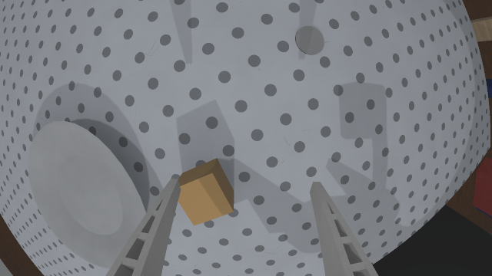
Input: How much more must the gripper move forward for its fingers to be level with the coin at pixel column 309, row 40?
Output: About 8.3 cm along the axis.
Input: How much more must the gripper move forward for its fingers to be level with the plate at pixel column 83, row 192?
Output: About 2.4 cm along the axis.
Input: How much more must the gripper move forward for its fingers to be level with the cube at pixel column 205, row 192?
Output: About 1.4 cm along the axis.
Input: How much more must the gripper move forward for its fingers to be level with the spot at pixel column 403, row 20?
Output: About 10.6 cm along the axis.
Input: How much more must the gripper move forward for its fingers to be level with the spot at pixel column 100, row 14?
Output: About 8.9 cm along the axis.
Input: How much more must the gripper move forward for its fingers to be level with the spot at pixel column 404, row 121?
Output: About 6.9 cm along the axis.
